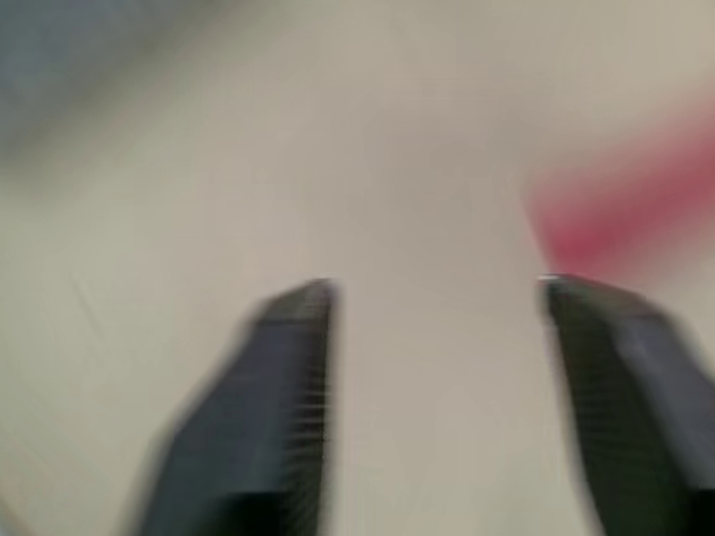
- Pixel (296, 310) to pixel (684, 382), how far?
[A] 8.5cm [B] 4.4cm [C] 32.3cm [D] 16.6cm
- [B] 4.4cm
- Which lies at the greater depth: pixel (150, 13) or pixel (594, 343)?
[A] pixel (594, 343) [B] pixel (150, 13)
- [B] pixel (150, 13)
- Determine the distance from pixel (150, 13) to pixel (166, 25). Give it in cm.
- 0.6cm
